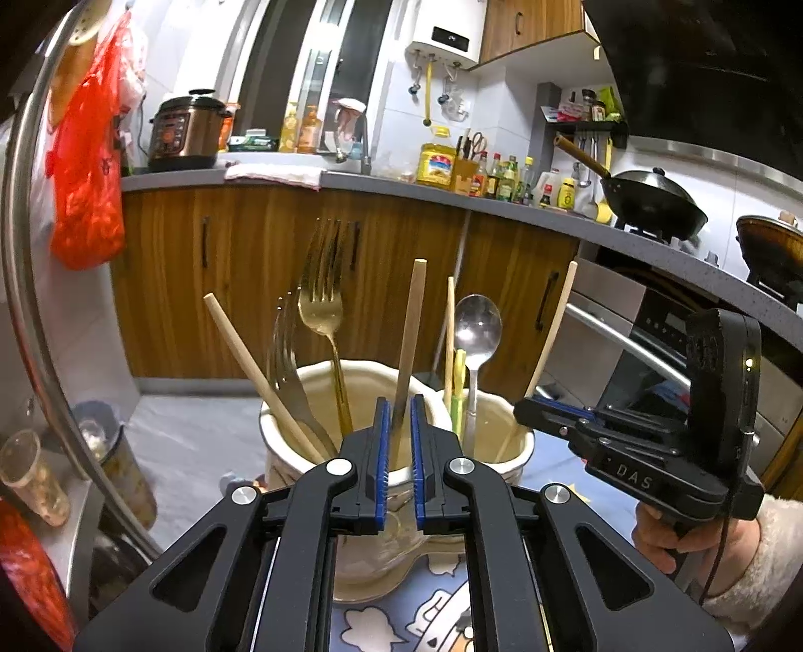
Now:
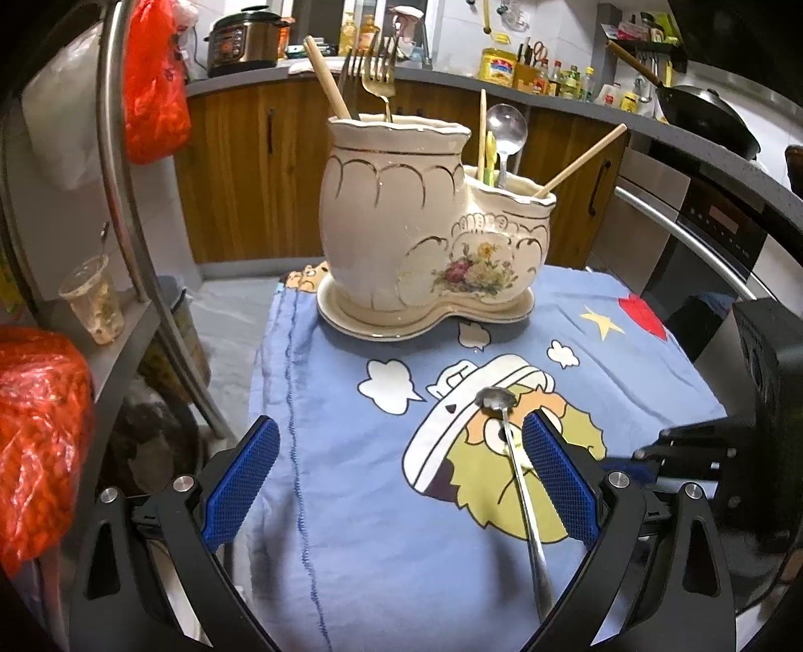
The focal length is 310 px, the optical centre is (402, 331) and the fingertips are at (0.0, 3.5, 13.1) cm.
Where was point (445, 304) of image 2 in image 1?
[415, 550]
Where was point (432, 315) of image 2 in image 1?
[402, 563]
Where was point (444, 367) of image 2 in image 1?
[420, 604]
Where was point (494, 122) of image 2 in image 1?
[465, 335]
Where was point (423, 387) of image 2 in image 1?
[402, 628]
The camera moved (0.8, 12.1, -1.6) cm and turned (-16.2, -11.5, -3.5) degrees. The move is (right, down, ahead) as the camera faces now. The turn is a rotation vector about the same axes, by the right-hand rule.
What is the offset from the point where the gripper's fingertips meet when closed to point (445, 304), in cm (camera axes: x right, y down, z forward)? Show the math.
Same point in image 1: (415, 550)
Lens distortion: too large to triangulate
Depth by eye ≈ 23.1 cm
Right of the camera = (x − centre x) × depth / focal length = (445 − 402) × 23.1 / 310 = 3.2 cm
Down from the camera = (y − centre y) × depth / focal length = (304 − 331) × 23.1 / 310 = -2.0 cm
From the fingertips = (right, down, depth) − fingertips = (3.2, -2.0, 23.1) − (0.0, 3.5, 13.1) = (3.2, -5.5, 10.0) cm
Is that point where the fingertips would close? no
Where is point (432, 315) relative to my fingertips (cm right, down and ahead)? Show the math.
Same point in image 1: (402, 563)
Lens distortion: too large to triangulate
Depth by eye ≈ 22.5 cm
Right of the camera = (x − centre x) × depth / focal length = (432 − 402) × 22.5 / 310 = 2.2 cm
Down from the camera = (y − centre y) × depth / focal length = (315 − 331) × 22.5 / 310 = -1.2 cm
From the fingertips = (right, down, depth) − fingertips = (2.2, -1.2, 22.5) − (0.0, 3.5, 13.1) = (2.2, -4.7, 9.4) cm
Is that point where the fingertips would close? no
